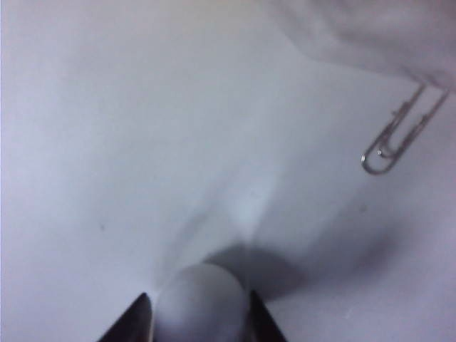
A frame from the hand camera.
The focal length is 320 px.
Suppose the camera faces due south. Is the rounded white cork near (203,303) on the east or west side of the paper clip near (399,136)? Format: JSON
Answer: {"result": "east"}
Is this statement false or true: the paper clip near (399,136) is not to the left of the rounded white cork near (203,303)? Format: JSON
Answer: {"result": "true"}
